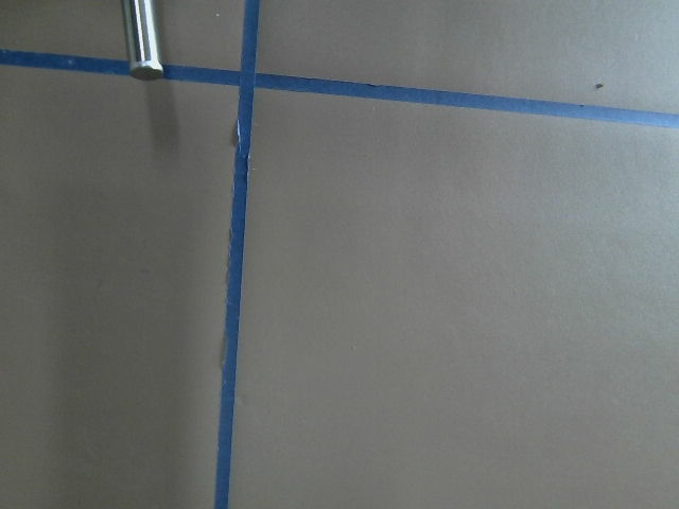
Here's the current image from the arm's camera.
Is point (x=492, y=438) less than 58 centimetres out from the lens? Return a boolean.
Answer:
true
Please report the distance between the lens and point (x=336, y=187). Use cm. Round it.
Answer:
35 centimetres
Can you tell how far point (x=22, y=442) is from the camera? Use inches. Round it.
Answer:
13 inches
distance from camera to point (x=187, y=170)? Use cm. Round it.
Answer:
34 centimetres
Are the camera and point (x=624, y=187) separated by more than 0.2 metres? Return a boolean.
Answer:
true
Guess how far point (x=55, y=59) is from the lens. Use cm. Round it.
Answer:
33 centimetres
